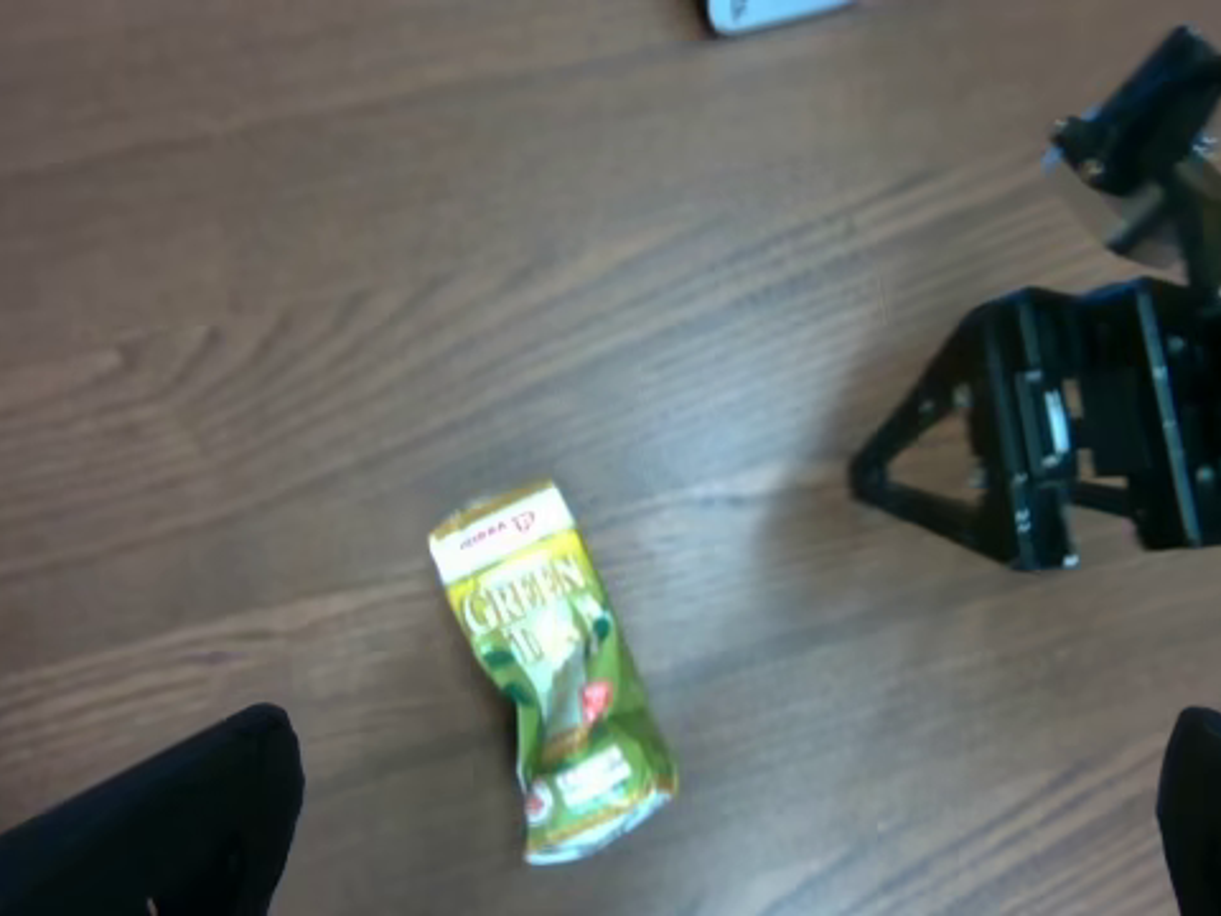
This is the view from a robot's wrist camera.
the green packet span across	2 inches
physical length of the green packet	5 inches
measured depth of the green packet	12 inches
